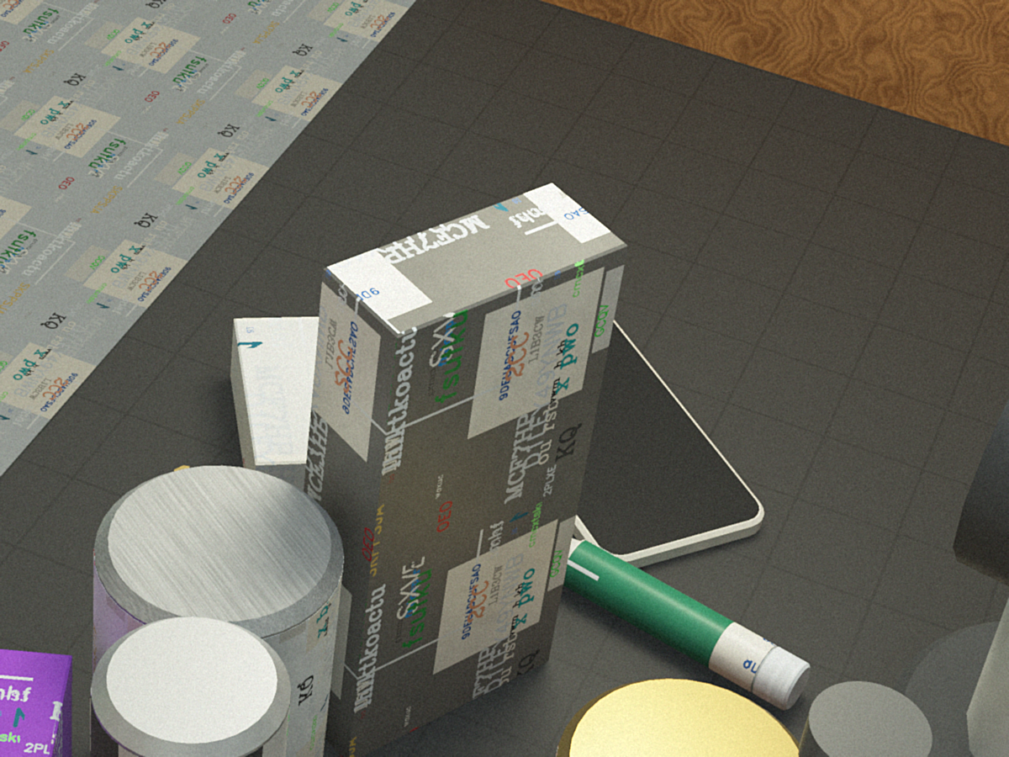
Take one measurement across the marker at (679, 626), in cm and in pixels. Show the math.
Physical size ≈ 1.8 cm
Opposite edges: (669, 645), (695, 600)
Apparent size = sqrt((695 - 669)^2 + (645 - 600)^2) = 52 px
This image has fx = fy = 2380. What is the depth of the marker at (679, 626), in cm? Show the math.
Distance = focal length * physical size / apparent size = 2380 * 1.8 / 52 = 82.4 cm
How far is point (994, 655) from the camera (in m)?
0.766
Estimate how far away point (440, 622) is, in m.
0.775
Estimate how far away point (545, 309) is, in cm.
70.9
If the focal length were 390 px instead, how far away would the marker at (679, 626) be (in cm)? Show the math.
Distance = focal length * physical size / apparent size = 390 * 1.8 / 52 = 13.5 cm
